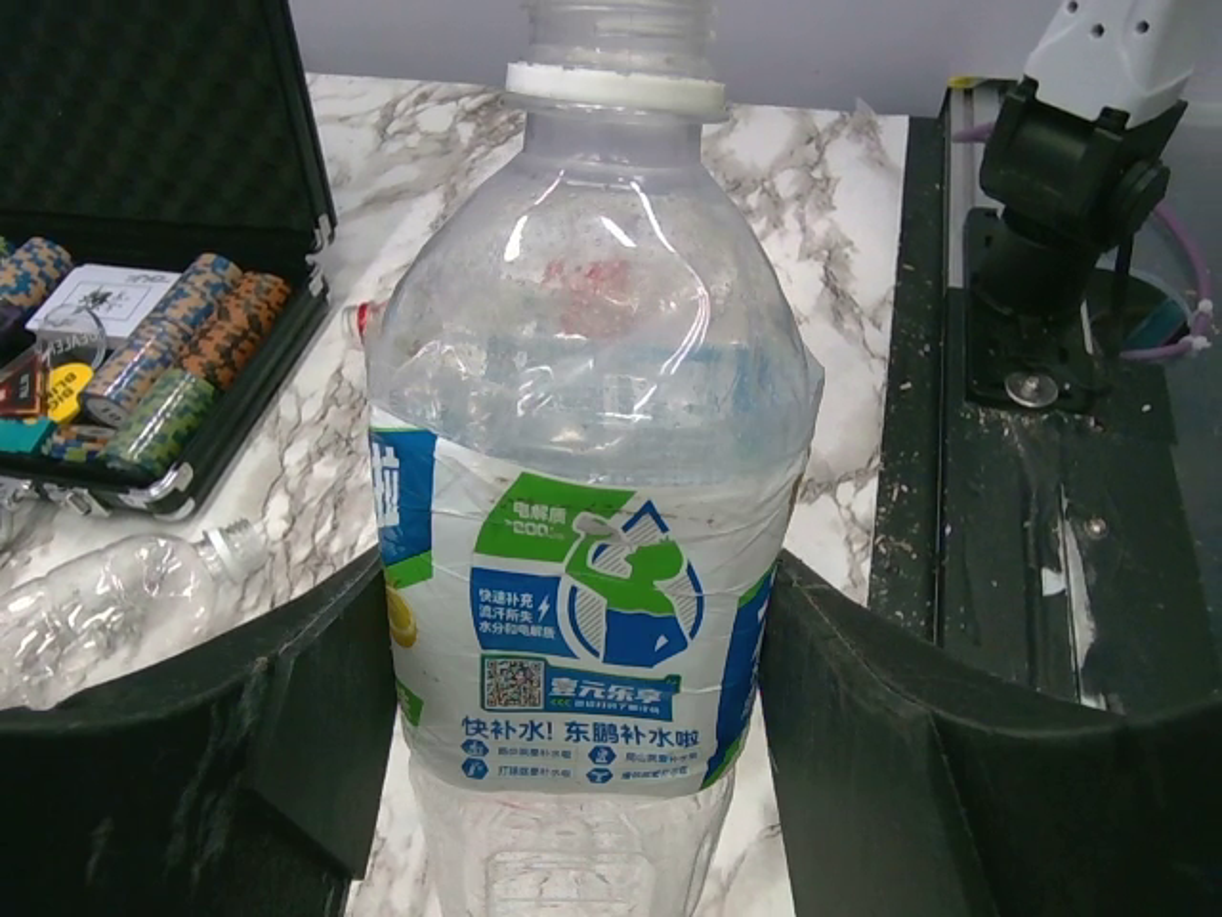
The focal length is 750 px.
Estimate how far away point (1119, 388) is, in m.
0.451
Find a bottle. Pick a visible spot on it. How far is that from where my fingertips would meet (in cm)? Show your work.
Where the fingertips would meet: pixel (584, 562), depth ≈ 14.9 cm
Bottle: pixel (596, 383), depth ≈ 9.9 cm
Forward = object depth − fingertip depth = 9.9 − 14.9 = -5.0 cm
Right of the fingertips ≈ 0.4 cm
Down from the fingertips ≈ -3.0 cm
Distance = √(forward² + right² + down²) = √((-5.0)² + 0.4² + (-3.0)²) = 5.8 cm
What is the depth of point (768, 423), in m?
0.102
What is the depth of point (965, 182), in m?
0.602
